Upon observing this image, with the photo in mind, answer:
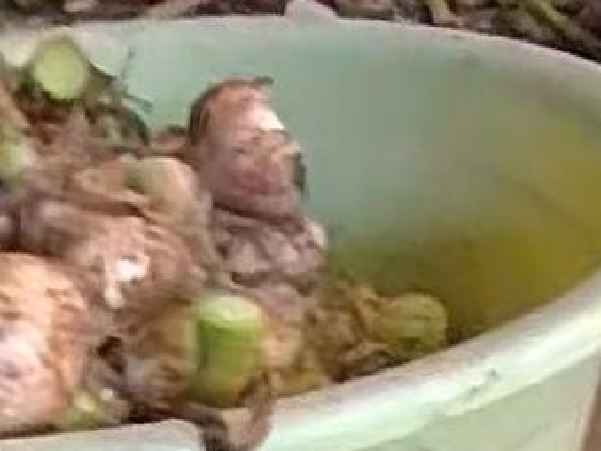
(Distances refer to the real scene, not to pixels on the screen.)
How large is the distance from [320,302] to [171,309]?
115 mm

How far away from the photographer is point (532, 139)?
672 mm

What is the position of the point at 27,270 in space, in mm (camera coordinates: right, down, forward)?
(-71, 12, 382)

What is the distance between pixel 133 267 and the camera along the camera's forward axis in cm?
42.9

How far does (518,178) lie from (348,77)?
10.7 cm

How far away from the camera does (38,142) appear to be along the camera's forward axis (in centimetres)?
45.6

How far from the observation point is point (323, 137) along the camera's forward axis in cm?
74.8

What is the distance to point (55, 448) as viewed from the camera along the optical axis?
0.36m

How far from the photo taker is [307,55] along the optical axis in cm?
73.6

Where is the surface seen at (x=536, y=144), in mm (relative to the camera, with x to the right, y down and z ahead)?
(115, -39, 672)

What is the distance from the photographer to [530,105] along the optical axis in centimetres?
66.7

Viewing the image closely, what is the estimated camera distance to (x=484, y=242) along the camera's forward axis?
2.270ft

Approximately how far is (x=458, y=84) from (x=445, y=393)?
350 mm

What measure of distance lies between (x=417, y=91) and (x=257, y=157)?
0.13m

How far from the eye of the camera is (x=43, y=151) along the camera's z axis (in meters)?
0.46

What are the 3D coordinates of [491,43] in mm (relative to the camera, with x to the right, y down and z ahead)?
(96, -91, 691)
